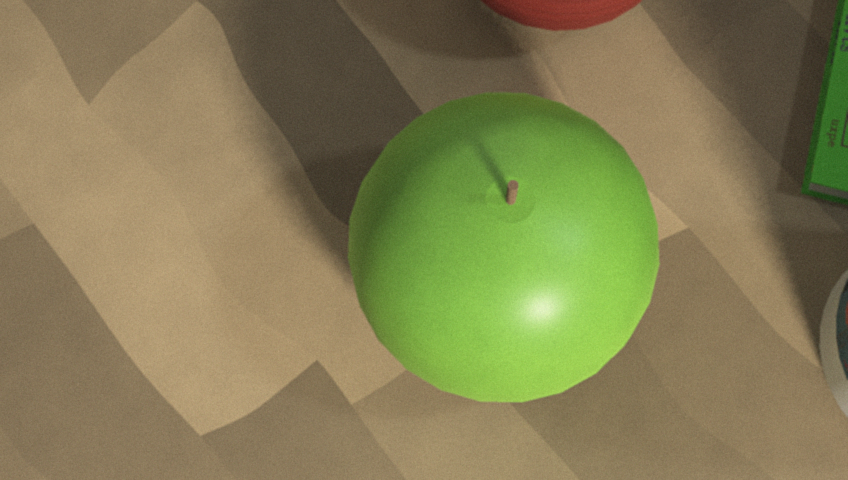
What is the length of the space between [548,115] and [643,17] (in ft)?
0.328

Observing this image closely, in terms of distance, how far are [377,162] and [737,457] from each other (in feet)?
0.436

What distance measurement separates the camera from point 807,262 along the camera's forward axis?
35.4 cm

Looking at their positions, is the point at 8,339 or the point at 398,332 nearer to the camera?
the point at 398,332

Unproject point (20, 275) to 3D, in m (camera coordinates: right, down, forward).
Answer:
(-0.120, 0.011, 0.355)

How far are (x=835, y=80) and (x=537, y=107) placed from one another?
11.5cm

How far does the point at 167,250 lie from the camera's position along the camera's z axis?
0.357m

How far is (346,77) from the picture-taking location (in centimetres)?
37.3

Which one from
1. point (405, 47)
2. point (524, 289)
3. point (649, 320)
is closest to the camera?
point (524, 289)

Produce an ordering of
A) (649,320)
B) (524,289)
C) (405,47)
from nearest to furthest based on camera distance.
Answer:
(524,289) < (649,320) < (405,47)

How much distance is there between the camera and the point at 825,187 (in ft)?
1.165

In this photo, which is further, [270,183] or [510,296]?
[270,183]

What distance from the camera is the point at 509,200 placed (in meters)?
0.278

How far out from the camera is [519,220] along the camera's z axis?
0.279 m

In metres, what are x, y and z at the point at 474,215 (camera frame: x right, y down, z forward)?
(0.012, -0.006, 0.280)

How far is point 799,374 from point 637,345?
4.7 cm

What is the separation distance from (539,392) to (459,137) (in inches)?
2.66

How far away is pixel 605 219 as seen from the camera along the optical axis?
285 mm

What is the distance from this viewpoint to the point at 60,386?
0.345 metres

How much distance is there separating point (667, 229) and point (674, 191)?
0.041 ft

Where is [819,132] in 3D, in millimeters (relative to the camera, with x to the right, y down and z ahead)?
(118, -32, 356)

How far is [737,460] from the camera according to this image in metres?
0.336
